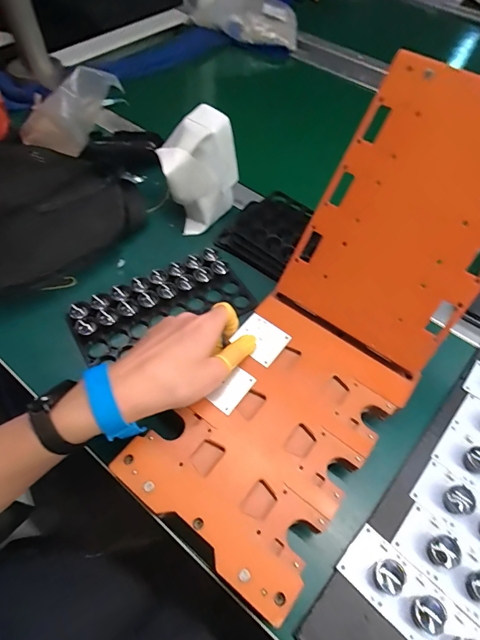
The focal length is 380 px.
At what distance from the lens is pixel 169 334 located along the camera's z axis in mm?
334

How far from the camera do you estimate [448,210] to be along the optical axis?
1.071 feet

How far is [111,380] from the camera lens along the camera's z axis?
0.30m

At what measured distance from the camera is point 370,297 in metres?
0.37

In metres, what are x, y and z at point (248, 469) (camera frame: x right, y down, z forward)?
(0.007, 0.125, 0.318)

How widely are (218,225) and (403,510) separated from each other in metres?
0.39

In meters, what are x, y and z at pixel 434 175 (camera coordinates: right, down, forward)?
(0.167, -0.124, 0.328)

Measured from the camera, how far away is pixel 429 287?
1.124ft

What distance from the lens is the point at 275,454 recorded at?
0.33 m

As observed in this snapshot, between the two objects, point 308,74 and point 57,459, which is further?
point 308,74

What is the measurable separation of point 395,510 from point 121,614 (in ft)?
1.09

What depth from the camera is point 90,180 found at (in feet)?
1.62

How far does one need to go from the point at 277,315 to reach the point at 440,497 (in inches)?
8.76

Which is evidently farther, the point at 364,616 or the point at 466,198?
the point at 466,198

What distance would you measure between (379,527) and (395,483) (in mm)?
41

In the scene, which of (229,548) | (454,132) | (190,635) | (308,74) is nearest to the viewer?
(229,548)

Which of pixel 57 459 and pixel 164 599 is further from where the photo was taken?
pixel 164 599

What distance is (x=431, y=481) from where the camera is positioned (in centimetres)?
34.5

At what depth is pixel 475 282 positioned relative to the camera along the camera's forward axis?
1.070ft

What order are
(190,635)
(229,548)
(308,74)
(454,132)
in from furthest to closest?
(308,74)
(190,635)
(454,132)
(229,548)

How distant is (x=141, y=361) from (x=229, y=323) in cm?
10.6

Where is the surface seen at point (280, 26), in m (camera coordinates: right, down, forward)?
(0.087, -0.633, 0.824)

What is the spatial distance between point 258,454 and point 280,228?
0.29m
